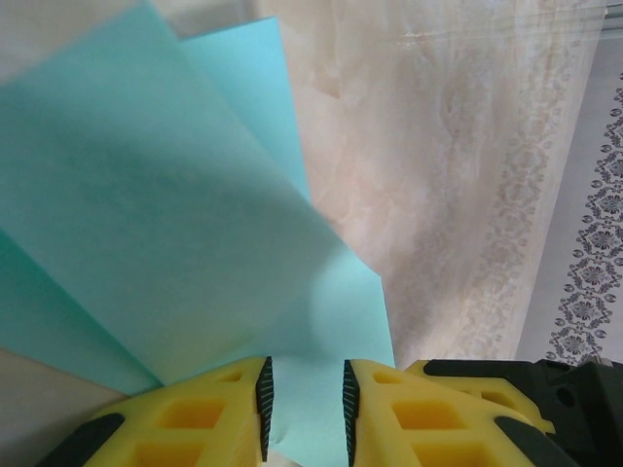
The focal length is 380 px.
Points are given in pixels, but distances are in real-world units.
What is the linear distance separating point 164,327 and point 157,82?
0.04 metres

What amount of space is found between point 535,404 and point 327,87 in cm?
11.6

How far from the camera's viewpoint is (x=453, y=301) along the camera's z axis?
0.24m

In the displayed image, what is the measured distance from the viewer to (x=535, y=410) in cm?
11.9

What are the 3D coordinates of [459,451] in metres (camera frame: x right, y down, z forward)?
(0.024, 0.034, 0.059)

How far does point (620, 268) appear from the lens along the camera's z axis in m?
0.60

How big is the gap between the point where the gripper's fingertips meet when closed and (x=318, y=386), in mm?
22

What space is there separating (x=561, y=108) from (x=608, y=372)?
1.282 ft

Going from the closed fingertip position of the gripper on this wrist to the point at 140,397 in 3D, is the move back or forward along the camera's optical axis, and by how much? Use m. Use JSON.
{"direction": "back", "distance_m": 0.023}

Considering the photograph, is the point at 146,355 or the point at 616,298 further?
the point at 616,298

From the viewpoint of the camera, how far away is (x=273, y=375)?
0.308 feet

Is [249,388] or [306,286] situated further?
[306,286]

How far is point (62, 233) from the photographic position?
2.23 inches

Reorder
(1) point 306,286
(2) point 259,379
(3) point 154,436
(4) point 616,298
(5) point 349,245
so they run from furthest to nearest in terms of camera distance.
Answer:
(4) point 616,298 → (5) point 349,245 → (1) point 306,286 → (2) point 259,379 → (3) point 154,436

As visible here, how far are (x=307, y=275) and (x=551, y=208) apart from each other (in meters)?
0.58

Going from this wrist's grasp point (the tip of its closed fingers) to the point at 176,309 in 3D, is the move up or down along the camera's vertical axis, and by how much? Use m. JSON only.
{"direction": "up", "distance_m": 0.020}

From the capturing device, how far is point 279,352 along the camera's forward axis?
3.96 inches

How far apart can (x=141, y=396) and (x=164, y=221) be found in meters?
0.03

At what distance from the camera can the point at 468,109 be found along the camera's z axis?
185 mm

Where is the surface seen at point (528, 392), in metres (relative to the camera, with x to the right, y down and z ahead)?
(0.072, 0.050, 0.123)

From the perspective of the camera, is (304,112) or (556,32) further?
(556,32)

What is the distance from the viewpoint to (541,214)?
488mm

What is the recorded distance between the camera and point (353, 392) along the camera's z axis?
0.08 m

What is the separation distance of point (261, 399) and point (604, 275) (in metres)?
0.72

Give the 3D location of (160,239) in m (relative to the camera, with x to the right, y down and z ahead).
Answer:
(-0.026, 0.001, 0.069)

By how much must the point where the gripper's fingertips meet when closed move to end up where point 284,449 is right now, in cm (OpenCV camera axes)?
(-0.7, 2.9, 1.9)

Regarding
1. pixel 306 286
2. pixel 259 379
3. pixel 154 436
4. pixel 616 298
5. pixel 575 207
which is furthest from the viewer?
pixel 575 207
